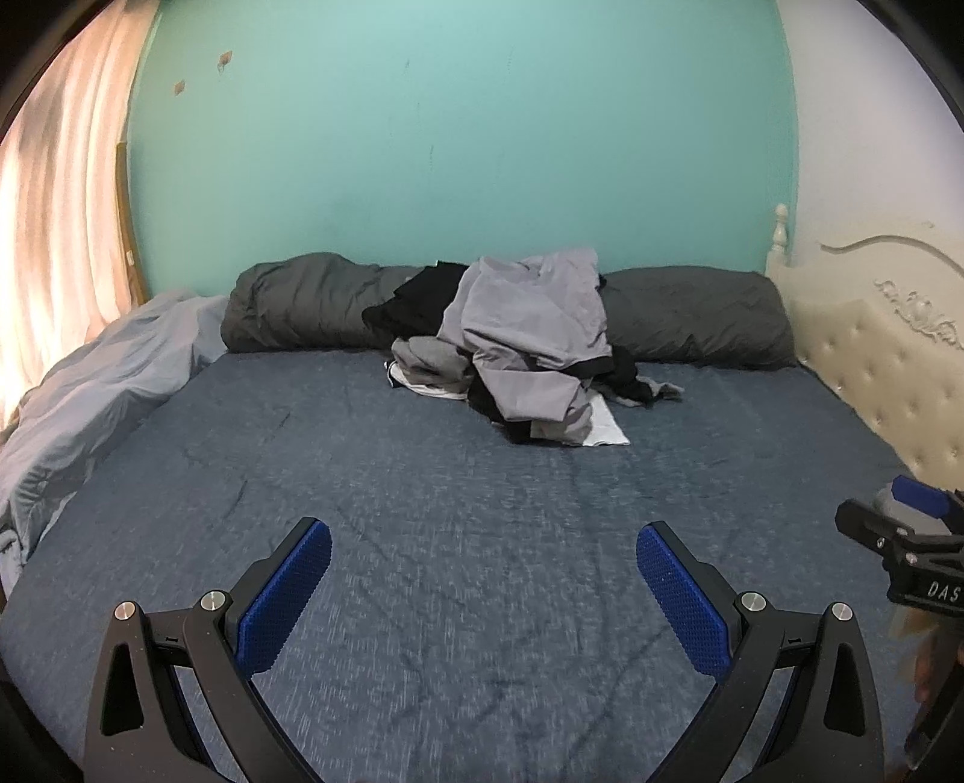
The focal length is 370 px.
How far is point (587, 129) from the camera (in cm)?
85.9
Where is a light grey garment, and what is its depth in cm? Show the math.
Location: (530, 319)
Opposite edges: (447, 308), (610, 355)
Apparent span = √((610 − 447)² + (355 − 308)²) = 170 px
Physical span ≈ 37.3 cm
Distance = focal length × physical span ÷ apparent span = 370 × 37.3 ÷ 170 = 81.2 cm
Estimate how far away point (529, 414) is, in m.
0.631
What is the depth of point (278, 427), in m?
0.710
